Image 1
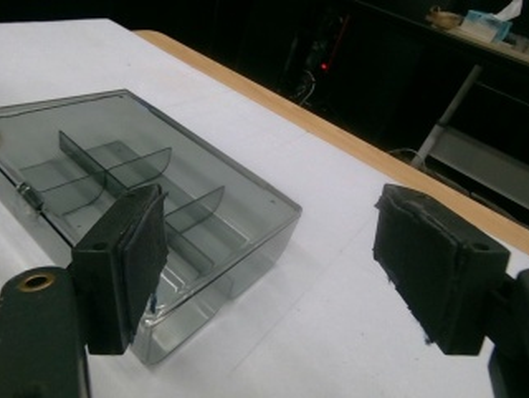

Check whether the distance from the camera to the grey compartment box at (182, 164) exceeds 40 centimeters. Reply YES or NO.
NO
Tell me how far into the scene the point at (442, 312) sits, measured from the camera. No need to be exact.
The depth is 8 centimeters.
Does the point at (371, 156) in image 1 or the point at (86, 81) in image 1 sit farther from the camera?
The point at (371, 156) in image 1 is further.
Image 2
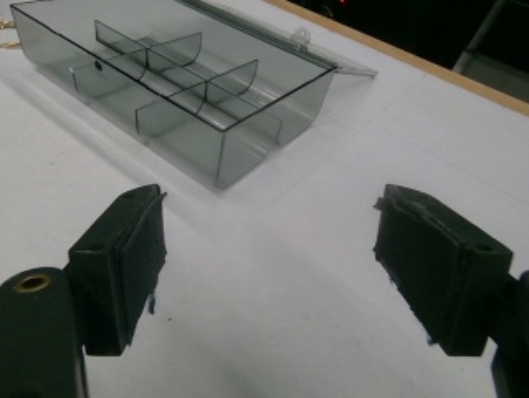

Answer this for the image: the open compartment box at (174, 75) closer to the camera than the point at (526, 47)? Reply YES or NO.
YES
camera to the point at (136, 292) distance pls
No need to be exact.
Maybe 7 centimeters.
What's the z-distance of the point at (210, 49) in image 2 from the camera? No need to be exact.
Estimated at 29 centimeters.
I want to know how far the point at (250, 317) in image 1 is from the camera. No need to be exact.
The camera is 21 centimeters from the point at (250, 317) in image 1.
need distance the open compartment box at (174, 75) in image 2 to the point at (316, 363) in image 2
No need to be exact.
Estimated: 23 centimeters.
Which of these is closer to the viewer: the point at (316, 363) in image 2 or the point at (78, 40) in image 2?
The closer one is the point at (316, 363) in image 2.
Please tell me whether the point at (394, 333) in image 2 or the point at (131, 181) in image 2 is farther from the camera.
The point at (131, 181) in image 2 is further away.
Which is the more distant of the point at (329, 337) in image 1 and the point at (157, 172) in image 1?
The point at (157, 172) in image 1 is further.
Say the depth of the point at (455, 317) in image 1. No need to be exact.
It's roughly 7 centimeters from the lens.
